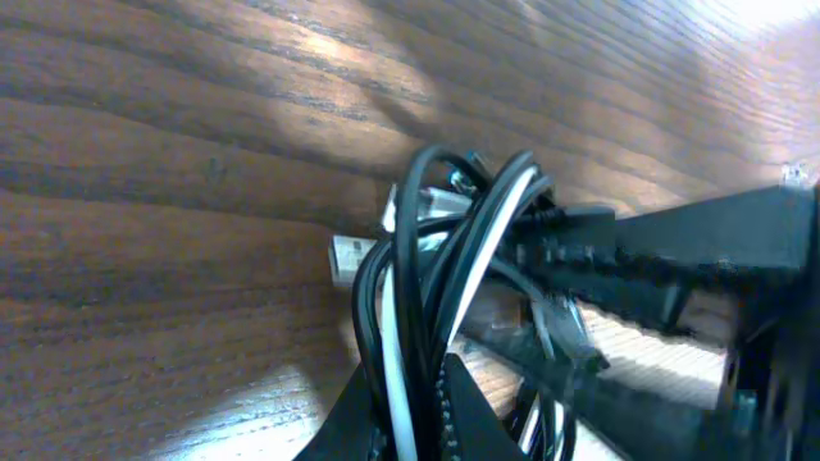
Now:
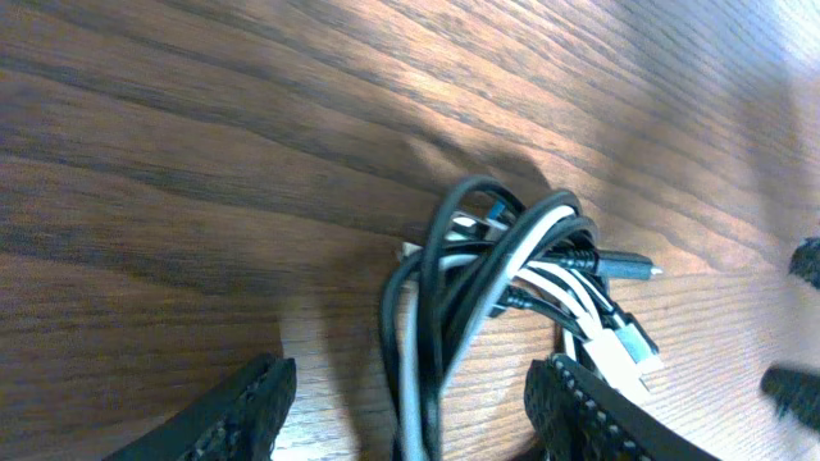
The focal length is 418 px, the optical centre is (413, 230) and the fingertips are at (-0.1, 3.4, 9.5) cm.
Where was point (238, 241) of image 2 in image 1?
[110, 242]
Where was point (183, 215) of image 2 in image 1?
[33, 217]
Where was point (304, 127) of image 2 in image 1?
[182, 106]
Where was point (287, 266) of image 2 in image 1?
[177, 266]
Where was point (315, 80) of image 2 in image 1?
[193, 50]
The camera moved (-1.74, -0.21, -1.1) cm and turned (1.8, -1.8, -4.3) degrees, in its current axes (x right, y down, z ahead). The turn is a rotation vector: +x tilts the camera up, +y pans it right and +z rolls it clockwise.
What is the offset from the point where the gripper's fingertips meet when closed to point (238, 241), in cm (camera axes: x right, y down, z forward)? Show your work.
In image 1: (110, 242)
Lens distortion: small
Without the rotation = (110, 242) rotated by (-1.8, 1.8, 4.3) degrees = (129, 233)
Parallax in x = 129 - 238 = -109 px
Pixels from centre = 129 - 413 = -284 px
Depth = (focal length · move right - pixels from centre · move ahead) / parallax = (418 · (-1.74) - (-284) · (-1.1)) / (-109) = (-727.32 - 312.4) / (-109) = -1039.72 / (-109) = 9.5 cm
Right of the camera = (x - centre x) · depth / focal length = (238 - 413) · 9.5 / 418 = -4.0 cm
Down from the camera = (y - centre y) · depth / focal length = (241 - 230) · 9.5 / 418 = 0.2 cm
From the fingertips = (right, down, depth) - fingertips = (-4.0, 0.2, 9.5) - (-0.1, 3.4, 9.5) = (-3.9, -3.2, 0.0) cm
Would closing now pinch that exact spot? no
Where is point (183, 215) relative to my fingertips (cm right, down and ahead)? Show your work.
In image 1: (33, 217)
Lens distortion: small
Without the rotation = (33, 217) rotated by (-1.8, 1.8, 4.3) degrees = (58, 203)
Parallax in x = 58 - 183 = -125 px
Pixels from centre = 58 - 413 = -355 px
Depth = (focal length · move right - pixels from centre · move ahead) / parallax = (418 · (-1.74) - (-355) · (-1.1)) / (-125) = (-727.32 - 390.5) / (-125) = -1117.82 / (-125) = 8.9 cm
Right of the camera = (x - centre x) · depth / focal length = (183 - 413) · 8.9 / 418 = -4.9 cm
Down from the camera = (y - centre y) · depth / focal length = (215 - 230) · 8.9 / 418 = -0.3 cm
From the fingertips = (right, down, depth) - fingertips = (-4.9, -0.3, 8.9) - (-0.1, 3.4, 9.5) = (-4.8, -3.7, -0.6) cm
Would closing now pinch that exact spot? no
